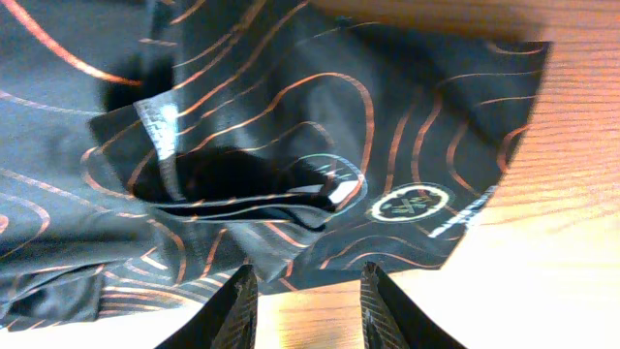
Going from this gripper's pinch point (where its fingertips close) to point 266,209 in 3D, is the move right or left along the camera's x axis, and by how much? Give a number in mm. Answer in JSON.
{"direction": "left", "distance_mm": 20}

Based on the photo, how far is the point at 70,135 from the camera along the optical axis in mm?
119

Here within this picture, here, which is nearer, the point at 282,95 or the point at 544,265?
the point at 282,95

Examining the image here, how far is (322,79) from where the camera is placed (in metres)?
0.13

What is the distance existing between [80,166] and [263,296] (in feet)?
0.48

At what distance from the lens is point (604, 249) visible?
278 mm

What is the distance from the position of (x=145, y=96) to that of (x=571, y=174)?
0.852 feet

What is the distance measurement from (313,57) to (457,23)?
0.223 feet

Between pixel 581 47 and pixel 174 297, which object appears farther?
pixel 174 297

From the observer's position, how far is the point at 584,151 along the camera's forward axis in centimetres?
20.1

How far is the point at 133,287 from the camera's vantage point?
194 mm

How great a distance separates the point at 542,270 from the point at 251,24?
12.51 inches

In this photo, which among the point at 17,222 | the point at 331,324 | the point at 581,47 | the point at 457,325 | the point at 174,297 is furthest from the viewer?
the point at 457,325

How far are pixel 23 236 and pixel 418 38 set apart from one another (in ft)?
0.64

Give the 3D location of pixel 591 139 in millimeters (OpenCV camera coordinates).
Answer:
(179, -21, 195)

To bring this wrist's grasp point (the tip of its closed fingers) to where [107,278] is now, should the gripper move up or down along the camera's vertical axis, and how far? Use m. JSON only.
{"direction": "down", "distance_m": 0.028}

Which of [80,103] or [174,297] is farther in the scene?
[174,297]

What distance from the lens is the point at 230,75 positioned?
12.3 cm

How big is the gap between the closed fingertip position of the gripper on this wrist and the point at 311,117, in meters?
0.07

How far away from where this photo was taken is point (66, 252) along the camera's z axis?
14.8 centimetres

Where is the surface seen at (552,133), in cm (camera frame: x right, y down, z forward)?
(14.7, -2.4, 18.7)

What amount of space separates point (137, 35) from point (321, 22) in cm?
6.8

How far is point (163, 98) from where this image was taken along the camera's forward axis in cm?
12.0

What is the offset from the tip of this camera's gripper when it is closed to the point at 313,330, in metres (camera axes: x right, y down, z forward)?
(0.006, 0.097, 0.169)

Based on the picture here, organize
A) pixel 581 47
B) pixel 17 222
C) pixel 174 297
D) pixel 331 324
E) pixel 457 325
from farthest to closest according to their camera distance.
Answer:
pixel 457 325 > pixel 331 324 > pixel 174 297 > pixel 581 47 > pixel 17 222

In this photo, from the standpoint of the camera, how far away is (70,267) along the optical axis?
151 millimetres

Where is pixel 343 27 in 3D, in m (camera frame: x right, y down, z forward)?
(0.015, -0.059, 0.126)
